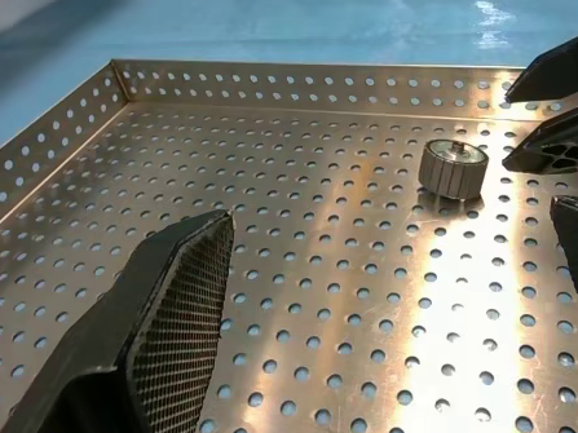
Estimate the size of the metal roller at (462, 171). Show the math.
Real size ~ 3.2 cm
Edge pixels: (422, 161), (484, 177)
Size in pixels = sqrt((484 - 422)**2 + (177 - 161)**2) = 64 px
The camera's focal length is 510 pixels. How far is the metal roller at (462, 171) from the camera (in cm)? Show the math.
Depth = focal length * real size / size in pixels = 510 * 3.2 / 64 = 25.5 cm
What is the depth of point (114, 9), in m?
0.580
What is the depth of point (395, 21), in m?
0.448
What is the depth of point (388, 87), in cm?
32.5
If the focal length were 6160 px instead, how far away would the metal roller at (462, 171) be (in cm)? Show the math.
Depth = focal length * real size / size in pixels = 6160 * 3.2 / 64 = 308.0 cm
